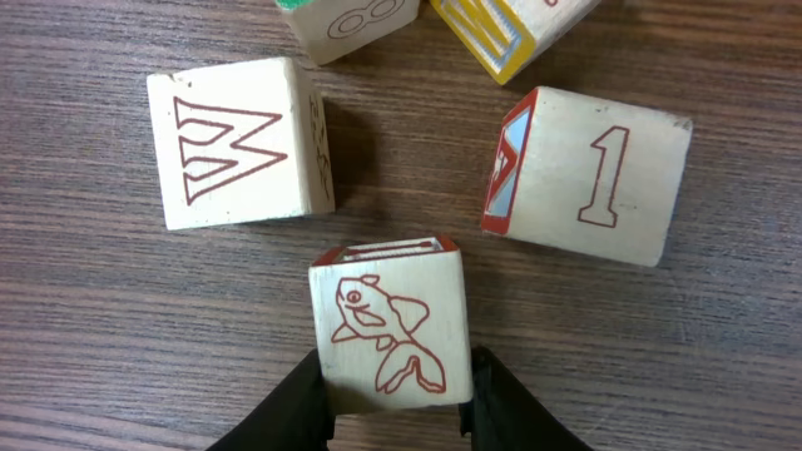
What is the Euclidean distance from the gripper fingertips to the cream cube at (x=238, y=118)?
0.065 metres
